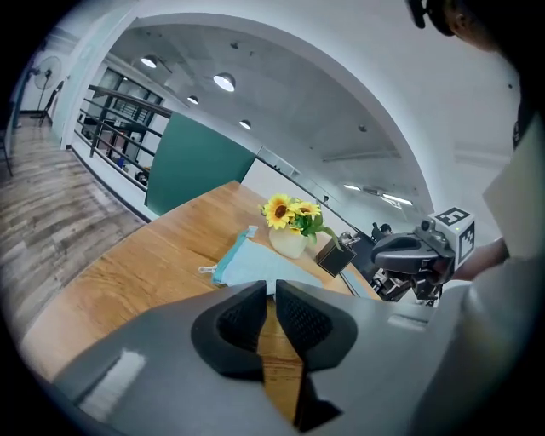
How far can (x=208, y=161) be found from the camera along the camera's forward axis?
0.79 metres

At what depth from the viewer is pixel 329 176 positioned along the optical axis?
536.2cm

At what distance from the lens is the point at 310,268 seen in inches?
14.56

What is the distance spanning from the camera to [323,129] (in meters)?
3.57

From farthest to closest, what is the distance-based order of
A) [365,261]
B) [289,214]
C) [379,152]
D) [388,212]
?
[388,212]
[379,152]
[365,261]
[289,214]

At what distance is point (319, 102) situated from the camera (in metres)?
2.55

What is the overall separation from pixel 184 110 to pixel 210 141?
6.40 metres

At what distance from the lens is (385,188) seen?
3.92 metres

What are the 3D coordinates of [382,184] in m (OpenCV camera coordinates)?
(4.078, -1.204, 3.810)

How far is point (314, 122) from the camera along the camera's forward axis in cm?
343.6

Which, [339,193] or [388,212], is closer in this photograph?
[388,212]

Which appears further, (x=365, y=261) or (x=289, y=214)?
(x=365, y=261)

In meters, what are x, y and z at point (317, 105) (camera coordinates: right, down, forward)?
(1.200, -2.999, 2.690)

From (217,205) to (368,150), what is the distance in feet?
14.48

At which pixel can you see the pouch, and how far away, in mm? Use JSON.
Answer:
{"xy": [242, 262], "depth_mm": 192}

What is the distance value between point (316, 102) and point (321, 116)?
18.65 inches

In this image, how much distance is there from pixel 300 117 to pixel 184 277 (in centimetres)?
497.5

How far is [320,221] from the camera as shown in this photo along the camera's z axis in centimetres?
33.7
